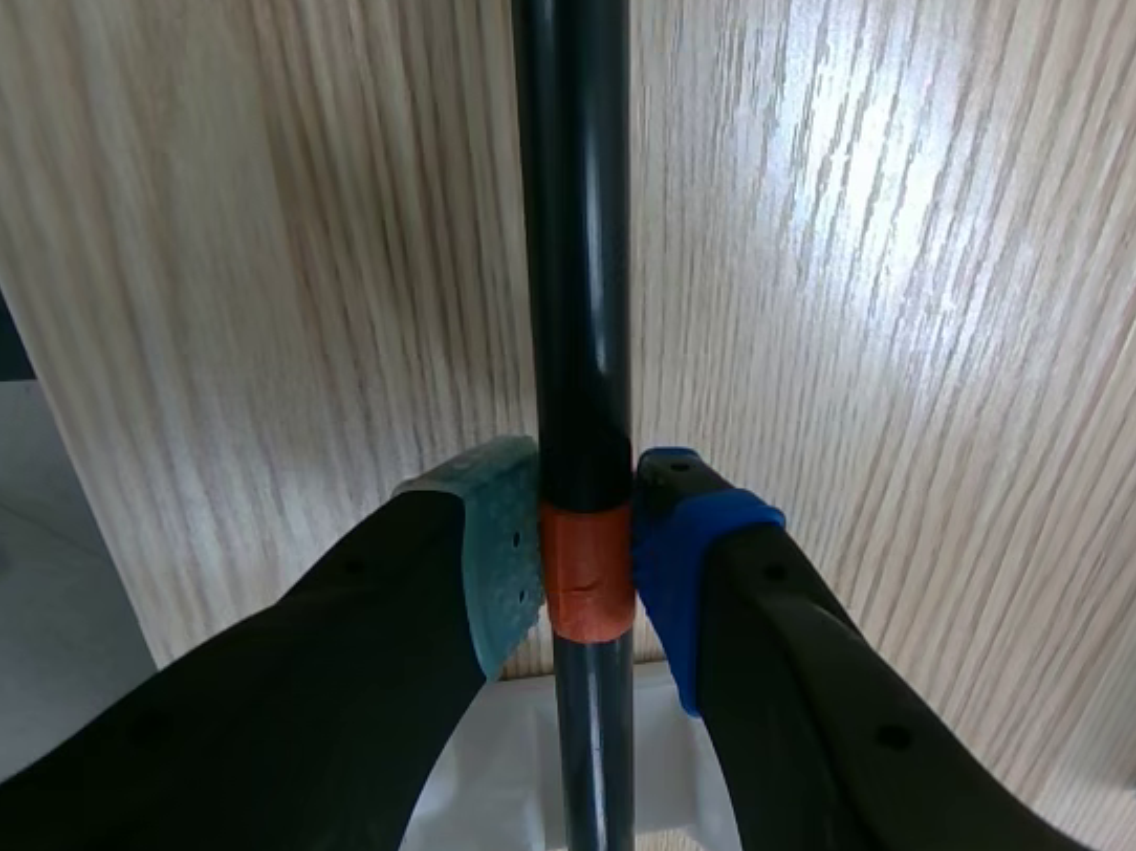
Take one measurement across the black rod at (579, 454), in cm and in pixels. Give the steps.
True size ≈ 1.1 cm
Endpoints: (539, 455), (631, 454)
Size in the image = √((631 - 539)² + (455 - 454)²) = 92 px
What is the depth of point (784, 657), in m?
0.072
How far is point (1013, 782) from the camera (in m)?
0.223
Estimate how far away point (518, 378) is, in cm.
12.1
